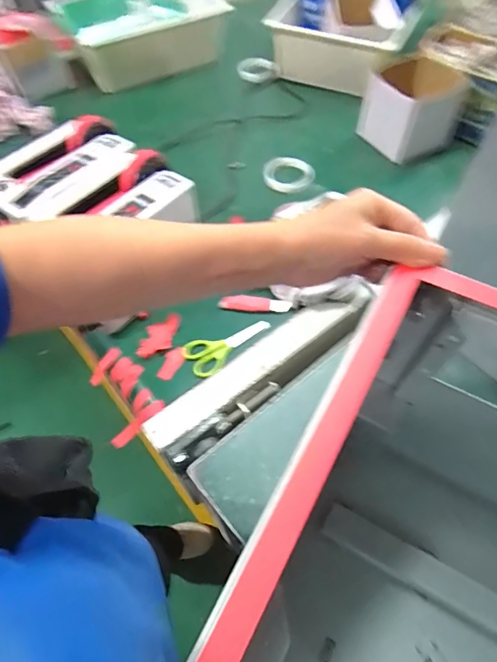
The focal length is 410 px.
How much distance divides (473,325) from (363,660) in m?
0.360

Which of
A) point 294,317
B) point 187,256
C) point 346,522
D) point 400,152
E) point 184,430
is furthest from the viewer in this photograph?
point 400,152

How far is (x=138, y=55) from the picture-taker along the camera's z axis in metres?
0.972

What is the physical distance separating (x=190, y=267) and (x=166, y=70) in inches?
38.55

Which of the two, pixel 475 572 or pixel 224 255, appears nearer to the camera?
pixel 224 255

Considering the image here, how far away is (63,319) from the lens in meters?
0.284

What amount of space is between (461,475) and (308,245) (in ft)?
1.188

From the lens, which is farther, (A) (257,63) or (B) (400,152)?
(A) (257,63)

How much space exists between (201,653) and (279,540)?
0.055 m

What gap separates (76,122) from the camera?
681 millimetres

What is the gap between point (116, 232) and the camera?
259 millimetres

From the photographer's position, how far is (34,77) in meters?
1.001

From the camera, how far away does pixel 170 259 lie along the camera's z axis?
0.873ft

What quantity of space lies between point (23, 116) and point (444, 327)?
99.4 cm

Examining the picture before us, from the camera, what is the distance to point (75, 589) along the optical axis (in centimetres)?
30.2

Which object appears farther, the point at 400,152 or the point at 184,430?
the point at 400,152

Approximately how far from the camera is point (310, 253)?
273mm

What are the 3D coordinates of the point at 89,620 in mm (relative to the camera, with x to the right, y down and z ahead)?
(-112, 205, 281)

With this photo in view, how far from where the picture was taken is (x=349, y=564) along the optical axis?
449 millimetres

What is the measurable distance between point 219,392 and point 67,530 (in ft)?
0.816

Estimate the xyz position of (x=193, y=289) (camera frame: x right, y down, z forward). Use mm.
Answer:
(-38, -28, 284)

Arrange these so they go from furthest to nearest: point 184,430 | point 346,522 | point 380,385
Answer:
point 184,430 → point 346,522 → point 380,385

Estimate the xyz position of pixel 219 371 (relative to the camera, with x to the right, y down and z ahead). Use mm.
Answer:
(-41, 57, 575)
